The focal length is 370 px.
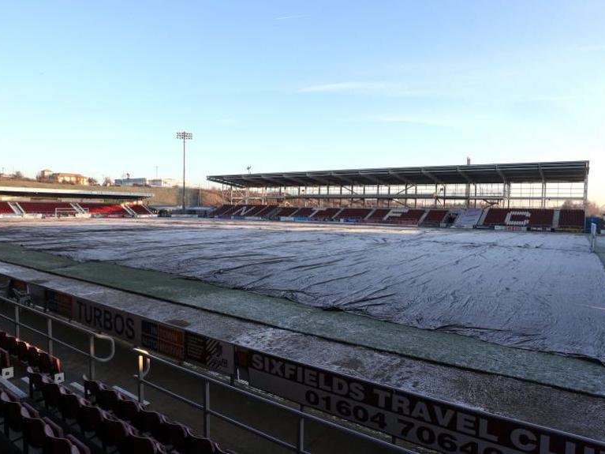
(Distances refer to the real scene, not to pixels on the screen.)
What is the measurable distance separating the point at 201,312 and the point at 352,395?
22.8ft

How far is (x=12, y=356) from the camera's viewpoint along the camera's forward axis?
22.6 feet

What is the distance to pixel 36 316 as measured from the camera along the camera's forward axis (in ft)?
33.5

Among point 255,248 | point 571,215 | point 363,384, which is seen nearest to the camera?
point 363,384

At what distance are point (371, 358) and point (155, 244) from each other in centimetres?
2112

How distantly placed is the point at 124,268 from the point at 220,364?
13.2 meters

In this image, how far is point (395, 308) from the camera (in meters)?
10.3

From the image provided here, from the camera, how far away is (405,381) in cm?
602

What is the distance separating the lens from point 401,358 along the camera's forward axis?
7.02m

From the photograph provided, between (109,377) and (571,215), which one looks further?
(571,215)

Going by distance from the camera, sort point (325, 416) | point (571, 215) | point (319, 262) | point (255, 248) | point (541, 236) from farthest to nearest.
point (571, 215), point (541, 236), point (255, 248), point (319, 262), point (325, 416)

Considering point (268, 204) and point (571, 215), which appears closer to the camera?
point (571, 215)

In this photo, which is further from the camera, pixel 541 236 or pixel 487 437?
pixel 541 236

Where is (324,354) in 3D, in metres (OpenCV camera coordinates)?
(0.45, 2.46, 7.17)

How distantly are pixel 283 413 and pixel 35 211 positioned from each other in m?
72.5

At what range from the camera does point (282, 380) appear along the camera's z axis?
14.9ft

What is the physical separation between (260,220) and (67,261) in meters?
48.0

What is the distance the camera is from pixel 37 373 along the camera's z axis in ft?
17.9

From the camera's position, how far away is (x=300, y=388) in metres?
4.37

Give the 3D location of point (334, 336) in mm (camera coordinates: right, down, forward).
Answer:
(718, 2417, 8195)

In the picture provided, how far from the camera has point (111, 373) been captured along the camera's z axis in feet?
22.3

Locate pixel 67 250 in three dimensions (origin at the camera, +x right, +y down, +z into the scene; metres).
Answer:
(-12.72, 1.30, 21.66)

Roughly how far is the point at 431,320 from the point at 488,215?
5255 cm
